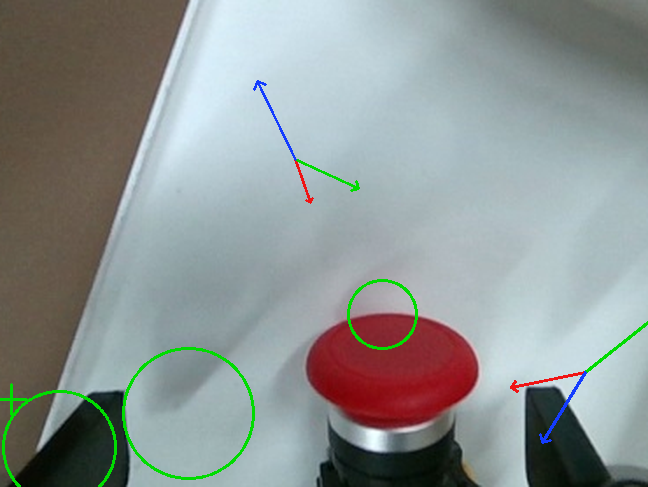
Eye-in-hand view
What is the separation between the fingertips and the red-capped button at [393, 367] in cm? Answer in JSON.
{"estimate_cm": 2.4}
